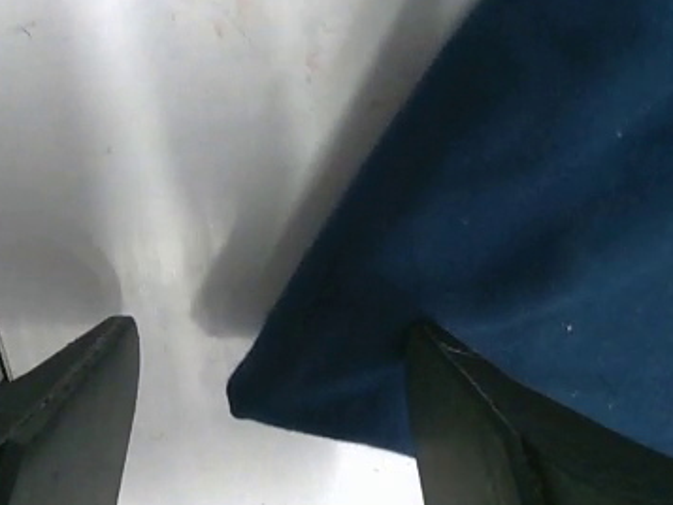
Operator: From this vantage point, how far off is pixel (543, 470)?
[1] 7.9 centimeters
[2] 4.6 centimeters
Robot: 1
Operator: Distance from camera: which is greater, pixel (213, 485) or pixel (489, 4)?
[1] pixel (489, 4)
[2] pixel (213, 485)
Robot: 2
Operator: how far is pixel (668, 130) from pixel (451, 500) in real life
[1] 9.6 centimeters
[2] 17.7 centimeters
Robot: 1
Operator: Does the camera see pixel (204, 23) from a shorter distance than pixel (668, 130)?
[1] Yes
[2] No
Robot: 1
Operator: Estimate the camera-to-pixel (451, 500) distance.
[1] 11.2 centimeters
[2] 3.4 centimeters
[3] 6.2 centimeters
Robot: 1
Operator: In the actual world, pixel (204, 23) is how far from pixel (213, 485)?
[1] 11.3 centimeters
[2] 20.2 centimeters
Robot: 1
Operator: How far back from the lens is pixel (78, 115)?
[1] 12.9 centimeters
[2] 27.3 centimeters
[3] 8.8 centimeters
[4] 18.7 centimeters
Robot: 1
